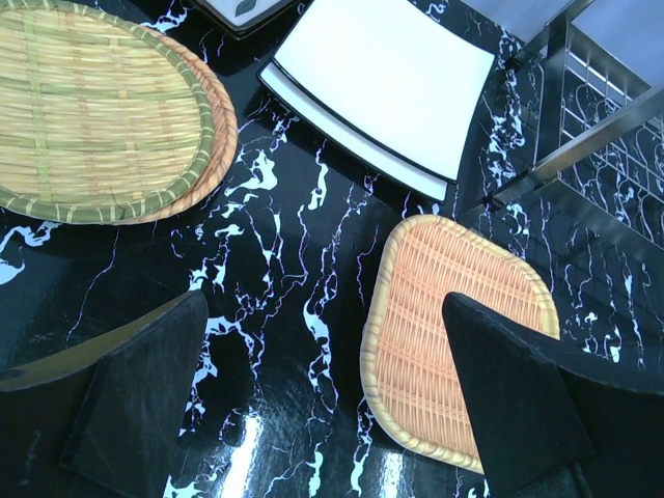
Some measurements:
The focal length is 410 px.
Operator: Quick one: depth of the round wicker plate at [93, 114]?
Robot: Roughly 0.29 m from the viewpoint.
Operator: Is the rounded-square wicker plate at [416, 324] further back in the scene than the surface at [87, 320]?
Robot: yes
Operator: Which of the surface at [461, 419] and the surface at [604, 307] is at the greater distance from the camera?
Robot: Farther: the surface at [604, 307]
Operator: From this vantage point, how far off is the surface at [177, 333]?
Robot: Somewhere near 0.12 m.
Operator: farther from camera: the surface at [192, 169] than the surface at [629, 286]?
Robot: no
